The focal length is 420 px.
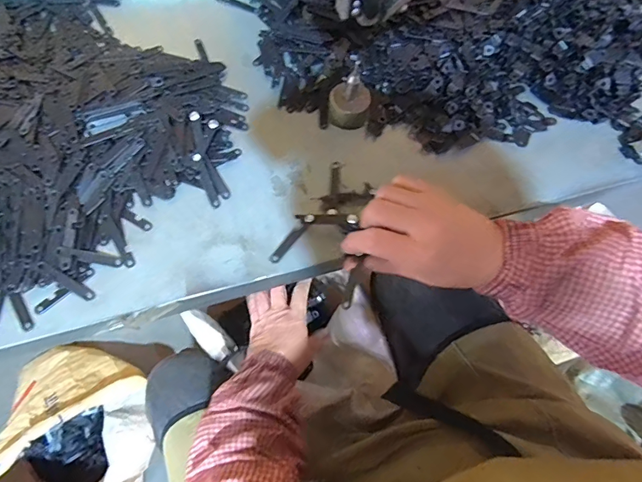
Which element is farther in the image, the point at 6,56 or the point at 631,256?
the point at 6,56

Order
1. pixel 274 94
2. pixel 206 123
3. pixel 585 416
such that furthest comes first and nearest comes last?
pixel 585 416 → pixel 274 94 → pixel 206 123

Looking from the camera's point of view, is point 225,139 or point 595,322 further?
point 225,139

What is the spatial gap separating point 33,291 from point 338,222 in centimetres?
25.5

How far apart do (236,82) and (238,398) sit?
0.325 metres

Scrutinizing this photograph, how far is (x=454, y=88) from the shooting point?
0.430m

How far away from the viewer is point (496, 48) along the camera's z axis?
45.6 cm

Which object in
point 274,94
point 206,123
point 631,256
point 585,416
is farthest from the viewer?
point 585,416

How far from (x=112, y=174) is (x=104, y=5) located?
23.0 centimetres

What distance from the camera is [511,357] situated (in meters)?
0.520

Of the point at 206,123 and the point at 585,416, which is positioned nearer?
the point at 206,123

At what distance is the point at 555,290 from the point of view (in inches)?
13.51

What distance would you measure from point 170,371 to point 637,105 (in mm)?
652

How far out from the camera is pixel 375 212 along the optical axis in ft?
1.099

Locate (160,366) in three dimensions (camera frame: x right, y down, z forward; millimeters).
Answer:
(-239, 183, 613)

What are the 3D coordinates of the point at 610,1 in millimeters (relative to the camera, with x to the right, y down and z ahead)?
(321, -269, 486)

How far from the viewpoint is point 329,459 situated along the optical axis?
481 millimetres

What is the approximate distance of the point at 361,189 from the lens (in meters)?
0.391

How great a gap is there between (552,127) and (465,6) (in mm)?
163

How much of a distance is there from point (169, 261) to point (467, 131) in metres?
0.305

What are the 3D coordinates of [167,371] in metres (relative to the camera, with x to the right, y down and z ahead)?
(-0.221, 0.184, 0.593)

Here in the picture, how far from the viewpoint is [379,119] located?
0.422m

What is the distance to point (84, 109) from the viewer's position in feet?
1.222
